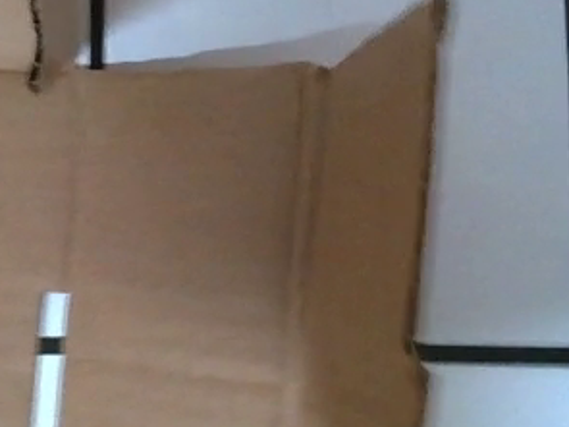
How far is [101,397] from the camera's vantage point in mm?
161

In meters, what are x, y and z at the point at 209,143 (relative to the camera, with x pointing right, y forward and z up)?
(-0.016, 0.165, 0.015)

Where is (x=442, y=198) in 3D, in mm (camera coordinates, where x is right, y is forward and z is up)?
(31, 160, 3)

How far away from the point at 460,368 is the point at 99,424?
7.5cm

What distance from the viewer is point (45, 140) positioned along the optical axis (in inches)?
6.63

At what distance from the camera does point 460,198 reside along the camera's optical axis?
159 millimetres

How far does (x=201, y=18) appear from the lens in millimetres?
168

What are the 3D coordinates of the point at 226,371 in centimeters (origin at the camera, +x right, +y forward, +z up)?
(-1.2, 16.0, -3.3)

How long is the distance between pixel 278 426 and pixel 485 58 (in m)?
0.085

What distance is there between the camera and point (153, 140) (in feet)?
0.544

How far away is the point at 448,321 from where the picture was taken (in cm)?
15.7

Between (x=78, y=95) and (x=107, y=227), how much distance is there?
0.102ft

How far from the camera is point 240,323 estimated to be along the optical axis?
0.160 meters

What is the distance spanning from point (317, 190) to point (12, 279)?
71mm

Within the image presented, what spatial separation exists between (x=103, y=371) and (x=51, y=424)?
0.055 ft

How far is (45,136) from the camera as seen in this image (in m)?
0.169

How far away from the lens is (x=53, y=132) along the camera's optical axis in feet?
0.552

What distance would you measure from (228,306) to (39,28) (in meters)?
0.074
